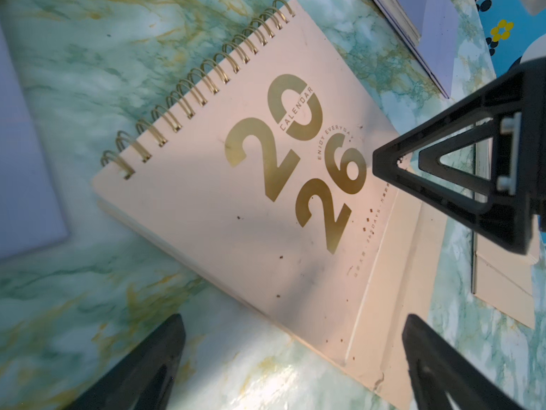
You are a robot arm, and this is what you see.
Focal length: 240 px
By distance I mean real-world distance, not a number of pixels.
Query: distance point (204,63) and point (399,152)
Result: 4.5 in
Query: When you look at this photo, can you tell me which of the two, point (89,230) or point (399,152), is positioned farther away from the camera that took it?
Result: point (399,152)
Query: Of the two, point (204,63) and point (527,194), which one is farther back?
Result: point (204,63)
Query: How far is point (43,368) from where the picture was taken?
Result: 3.3 in
Query: Measure point (399,214) to point (89,230), straight line.
Result: 7.4 in
Query: depth of point (399,214)
Result: 7.1 in
